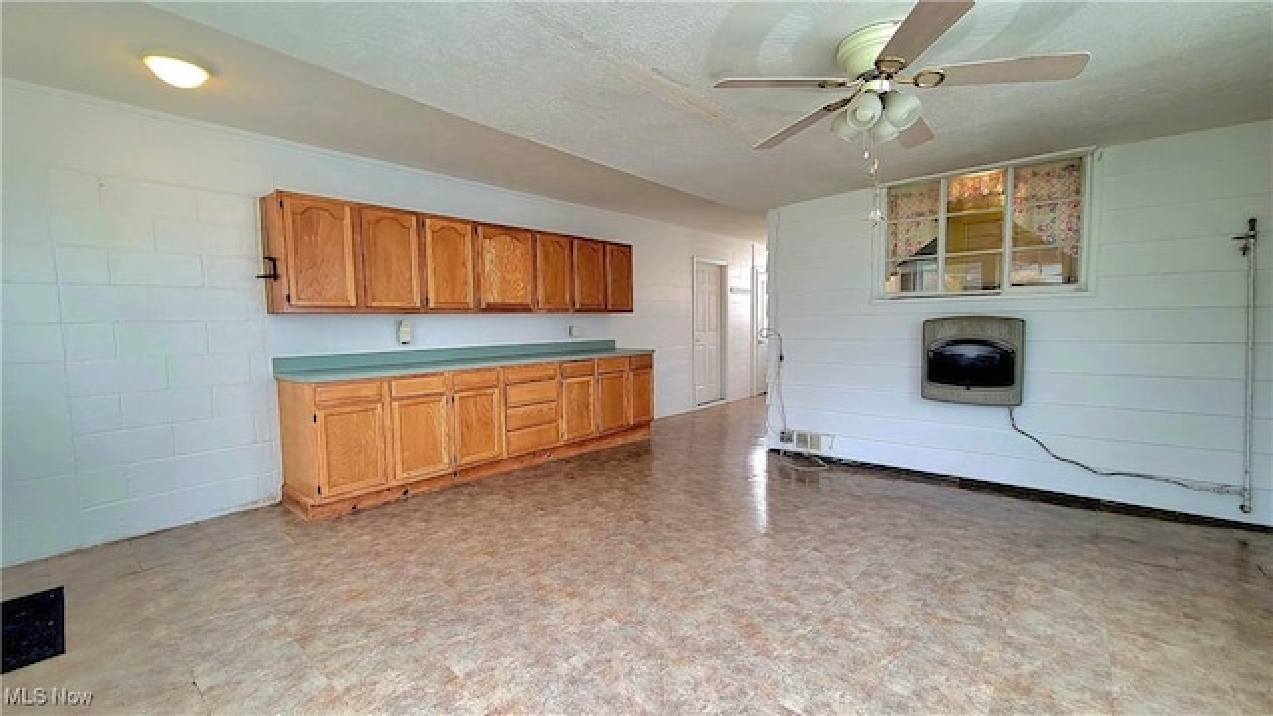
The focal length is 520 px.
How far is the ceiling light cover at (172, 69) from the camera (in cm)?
254.3
